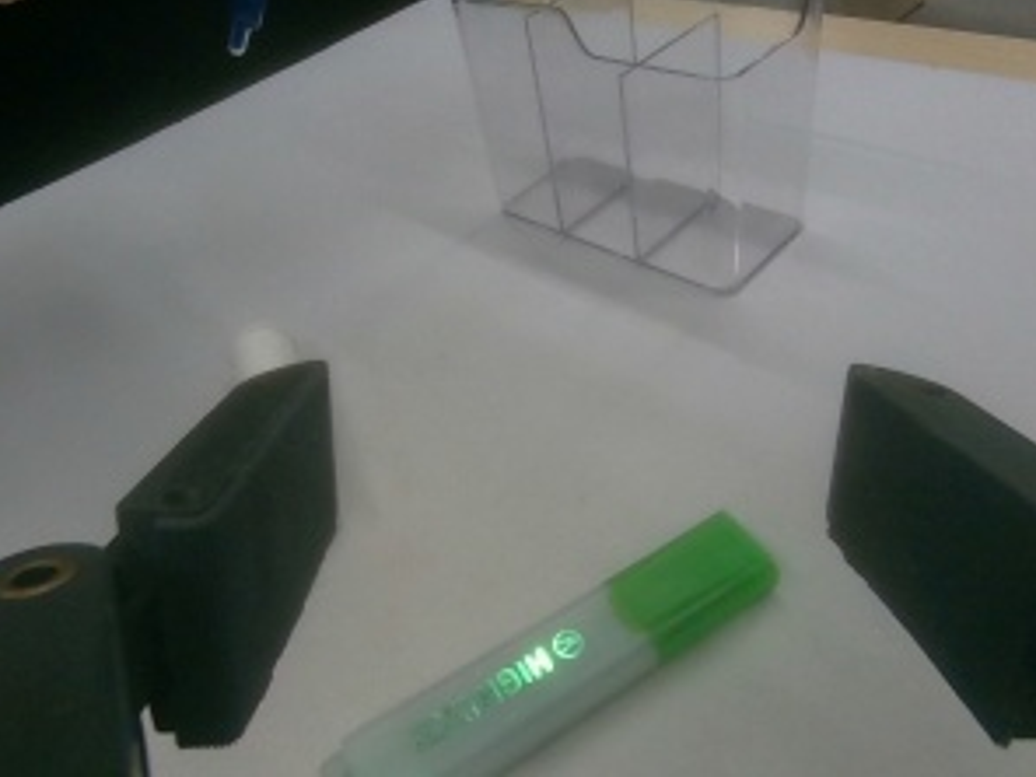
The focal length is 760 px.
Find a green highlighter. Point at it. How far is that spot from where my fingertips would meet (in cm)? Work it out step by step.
Where the fingertips would meet: at (573, 401), depth: about 11.2 cm
Green highlighter: at (561, 663), depth: about 18.2 cm
Forward = object depth - fingertip depth = 18.2 - 11.2 = 7.0 cm
Right of the fingertips: about 0.3 cm
Down from the fingertips: about 6.7 cm
Straight-line distance = sqrt(forward^2 + right^2 + down^2) = sqrt(7.0^2 + 0.3^2 + 6.7^2) = 9.7 cm
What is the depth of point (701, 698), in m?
0.184
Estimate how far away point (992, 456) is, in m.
0.075
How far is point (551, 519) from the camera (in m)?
0.229
